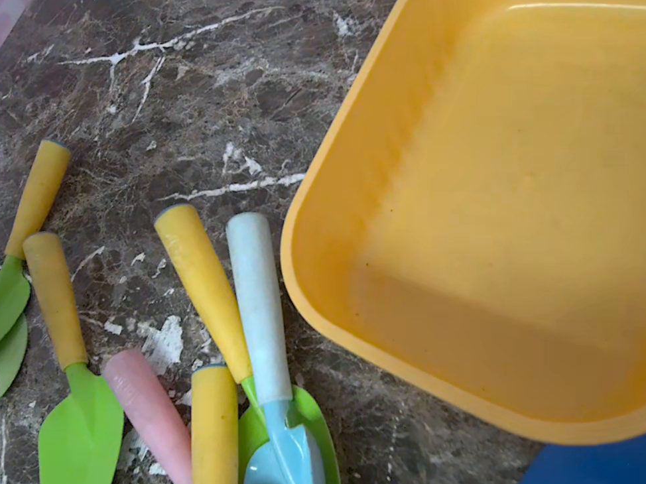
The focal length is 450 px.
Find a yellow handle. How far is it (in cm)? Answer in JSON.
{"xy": [182, 229], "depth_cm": 25.0}
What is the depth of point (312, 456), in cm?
18.7
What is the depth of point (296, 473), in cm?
20.9
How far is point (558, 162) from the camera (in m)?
0.23
